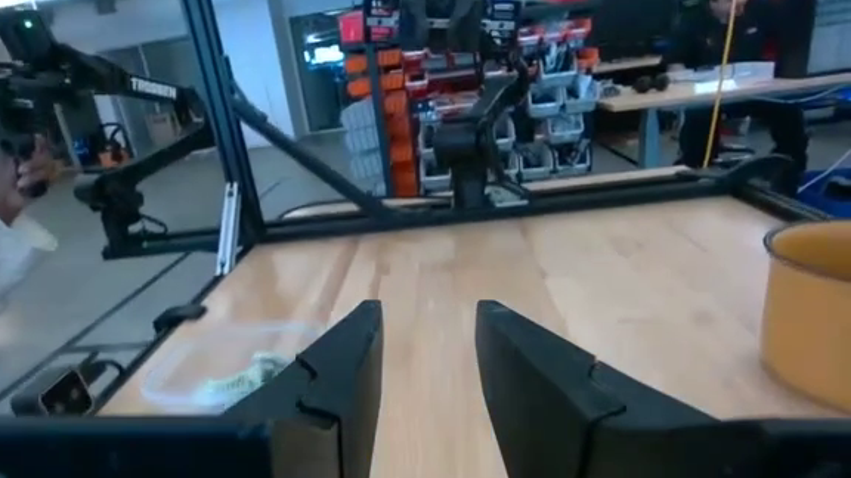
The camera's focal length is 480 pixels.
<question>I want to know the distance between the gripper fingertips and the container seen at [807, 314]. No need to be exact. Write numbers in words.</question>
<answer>Thirty-two centimetres</answer>
